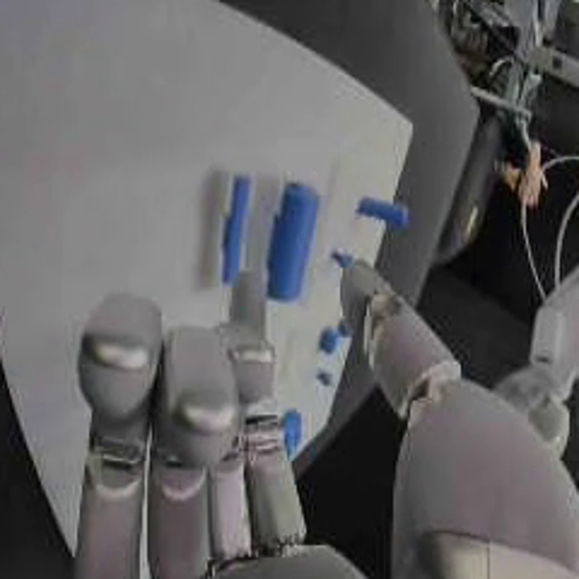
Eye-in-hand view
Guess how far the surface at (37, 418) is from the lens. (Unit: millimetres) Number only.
117

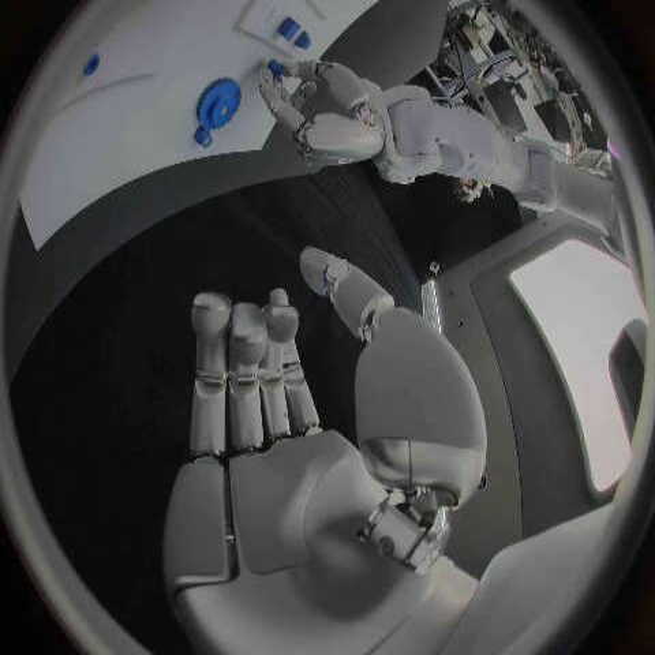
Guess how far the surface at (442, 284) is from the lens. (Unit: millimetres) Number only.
2695

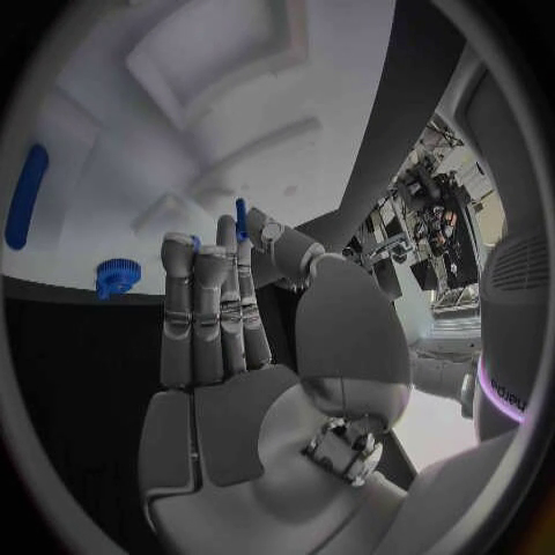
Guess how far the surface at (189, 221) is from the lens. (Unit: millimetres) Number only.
140

